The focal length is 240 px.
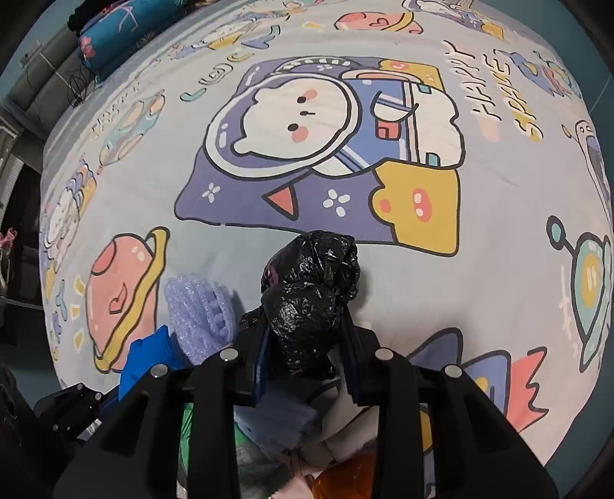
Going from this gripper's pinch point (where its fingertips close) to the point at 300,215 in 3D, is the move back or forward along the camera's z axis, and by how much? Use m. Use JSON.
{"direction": "forward", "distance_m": 0.043}

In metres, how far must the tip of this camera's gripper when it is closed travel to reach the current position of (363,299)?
0.040

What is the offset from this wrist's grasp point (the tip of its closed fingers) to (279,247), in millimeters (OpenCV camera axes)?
(-21, -38, 39)

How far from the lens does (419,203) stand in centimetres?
15.7

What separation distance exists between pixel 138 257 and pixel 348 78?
0.962 ft

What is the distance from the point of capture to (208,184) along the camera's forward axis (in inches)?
7.88

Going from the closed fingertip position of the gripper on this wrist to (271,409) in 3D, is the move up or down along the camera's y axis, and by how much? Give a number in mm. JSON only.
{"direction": "down", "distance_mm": 52}

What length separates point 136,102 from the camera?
0.321 metres

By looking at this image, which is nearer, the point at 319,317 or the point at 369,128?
the point at 319,317

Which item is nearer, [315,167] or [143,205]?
[315,167]

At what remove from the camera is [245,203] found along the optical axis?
7.28 inches

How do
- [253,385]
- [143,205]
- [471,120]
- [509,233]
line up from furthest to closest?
1. [143,205]
2. [471,120]
3. [509,233]
4. [253,385]

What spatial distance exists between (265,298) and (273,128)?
17.0 cm

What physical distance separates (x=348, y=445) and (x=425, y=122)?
26.9 cm

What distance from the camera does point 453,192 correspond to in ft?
0.502

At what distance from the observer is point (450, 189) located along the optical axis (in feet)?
0.506

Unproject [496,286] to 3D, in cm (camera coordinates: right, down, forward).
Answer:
(13.6, 2.6, 12.8)

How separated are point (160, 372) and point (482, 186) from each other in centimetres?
23.2

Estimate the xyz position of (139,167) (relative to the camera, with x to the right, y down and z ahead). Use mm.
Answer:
(-220, -107, 238)

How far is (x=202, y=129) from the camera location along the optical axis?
230 mm

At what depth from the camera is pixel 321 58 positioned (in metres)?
0.230

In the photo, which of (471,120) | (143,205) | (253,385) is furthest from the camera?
(143,205)

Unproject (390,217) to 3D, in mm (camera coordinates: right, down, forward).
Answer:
(59, -23, 159)

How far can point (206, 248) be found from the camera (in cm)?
18.0

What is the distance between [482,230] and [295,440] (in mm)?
189

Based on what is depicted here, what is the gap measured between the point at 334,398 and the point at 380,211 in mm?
132

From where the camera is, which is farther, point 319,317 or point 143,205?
point 143,205
